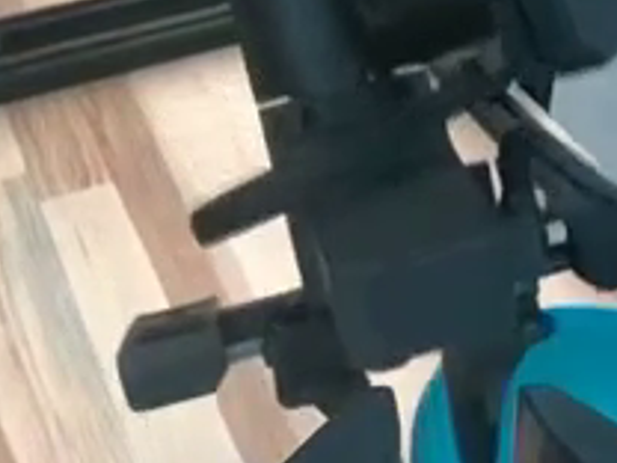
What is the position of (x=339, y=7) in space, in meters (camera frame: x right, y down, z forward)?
(0.009, -0.063, 0.272)

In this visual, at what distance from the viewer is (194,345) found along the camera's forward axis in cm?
29.7

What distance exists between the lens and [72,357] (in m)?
0.483

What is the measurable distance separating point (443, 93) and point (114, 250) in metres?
0.301

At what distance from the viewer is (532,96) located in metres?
0.630

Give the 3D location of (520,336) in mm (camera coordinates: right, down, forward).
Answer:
(66, 33, 297)

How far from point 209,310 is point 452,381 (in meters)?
0.084

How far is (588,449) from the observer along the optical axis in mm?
86

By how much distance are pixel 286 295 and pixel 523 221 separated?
0.287ft

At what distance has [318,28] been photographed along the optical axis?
0.273 meters

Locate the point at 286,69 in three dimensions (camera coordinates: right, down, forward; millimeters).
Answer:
(-6, -46, 278)

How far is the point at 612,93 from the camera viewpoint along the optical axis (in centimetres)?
210.2

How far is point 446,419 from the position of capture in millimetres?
372

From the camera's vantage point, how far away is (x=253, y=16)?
280 millimetres

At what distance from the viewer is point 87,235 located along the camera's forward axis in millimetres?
548

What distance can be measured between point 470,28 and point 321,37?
0.143ft
